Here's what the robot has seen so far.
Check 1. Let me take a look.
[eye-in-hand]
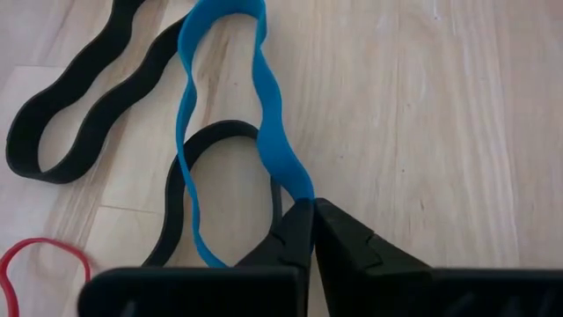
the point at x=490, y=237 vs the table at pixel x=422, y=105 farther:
table at pixel x=422, y=105
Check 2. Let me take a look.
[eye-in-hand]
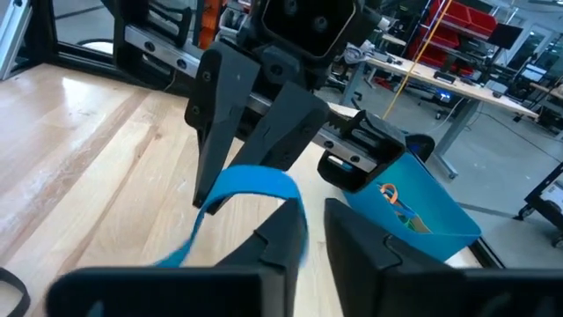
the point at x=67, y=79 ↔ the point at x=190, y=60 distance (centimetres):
44.5
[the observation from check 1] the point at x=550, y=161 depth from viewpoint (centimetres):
11.7
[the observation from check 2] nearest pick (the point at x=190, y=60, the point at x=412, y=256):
point at x=412, y=256
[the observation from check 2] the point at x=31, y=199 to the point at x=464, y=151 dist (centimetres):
391.7
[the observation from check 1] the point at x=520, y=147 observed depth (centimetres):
12.0
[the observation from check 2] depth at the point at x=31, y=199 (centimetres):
27.6
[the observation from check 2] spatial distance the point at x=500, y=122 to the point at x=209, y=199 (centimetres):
625.4
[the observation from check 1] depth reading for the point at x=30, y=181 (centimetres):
15.2
